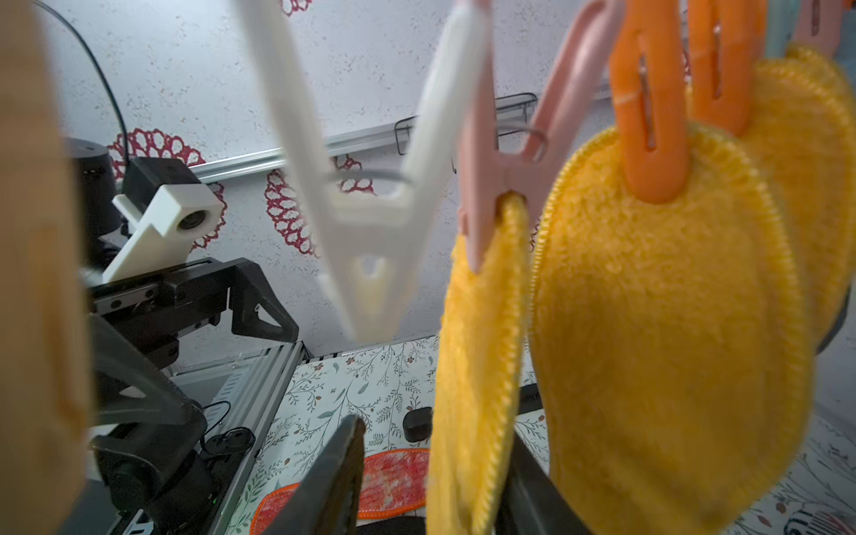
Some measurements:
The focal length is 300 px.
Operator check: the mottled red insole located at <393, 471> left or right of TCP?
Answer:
left
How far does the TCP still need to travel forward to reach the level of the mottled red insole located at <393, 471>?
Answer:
16.2 centimetres
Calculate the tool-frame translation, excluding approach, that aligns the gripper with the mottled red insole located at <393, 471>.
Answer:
4.0 centimetres left, then 29.5 centimetres down
